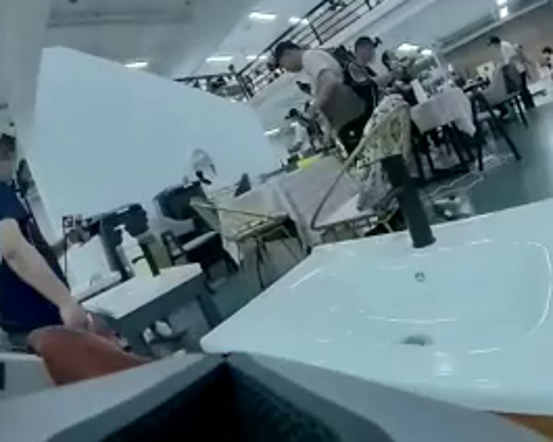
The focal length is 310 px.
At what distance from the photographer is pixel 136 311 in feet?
3.462

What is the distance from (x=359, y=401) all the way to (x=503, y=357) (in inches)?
10.10

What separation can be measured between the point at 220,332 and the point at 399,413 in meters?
0.536

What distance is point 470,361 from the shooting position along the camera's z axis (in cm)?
25.7

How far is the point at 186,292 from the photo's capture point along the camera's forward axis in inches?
47.81

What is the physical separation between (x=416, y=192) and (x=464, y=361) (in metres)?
0.369

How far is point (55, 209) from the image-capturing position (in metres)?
2.734

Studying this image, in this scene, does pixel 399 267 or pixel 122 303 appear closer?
pixel 399 267

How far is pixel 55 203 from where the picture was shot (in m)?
2.748

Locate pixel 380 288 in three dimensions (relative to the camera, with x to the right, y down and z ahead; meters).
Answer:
(0.172, 0.111, 0.509)

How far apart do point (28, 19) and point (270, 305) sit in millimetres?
2509

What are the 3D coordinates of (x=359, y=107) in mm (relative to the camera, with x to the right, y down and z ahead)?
(551, -729, 1960)

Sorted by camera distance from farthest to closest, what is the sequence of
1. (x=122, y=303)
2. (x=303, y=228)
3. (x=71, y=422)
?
(x=303, y=228) → (x=122, y=303) → (x=71, y=422)

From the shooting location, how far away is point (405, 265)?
1.769 ft

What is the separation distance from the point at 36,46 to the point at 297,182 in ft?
7.467

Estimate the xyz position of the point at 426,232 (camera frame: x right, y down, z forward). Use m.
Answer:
(0.282, 0.023, 0.574)

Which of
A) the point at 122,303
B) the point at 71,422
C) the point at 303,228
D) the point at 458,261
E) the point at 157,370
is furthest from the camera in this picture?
the point at 303,228

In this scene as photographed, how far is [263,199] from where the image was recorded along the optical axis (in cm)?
176.0

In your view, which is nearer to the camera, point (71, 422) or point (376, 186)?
point (71, 422)

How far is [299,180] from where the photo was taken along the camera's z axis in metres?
1.784

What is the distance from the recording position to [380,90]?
1.947m

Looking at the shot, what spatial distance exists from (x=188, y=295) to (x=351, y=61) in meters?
1.757

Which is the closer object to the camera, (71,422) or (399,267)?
(71,422)
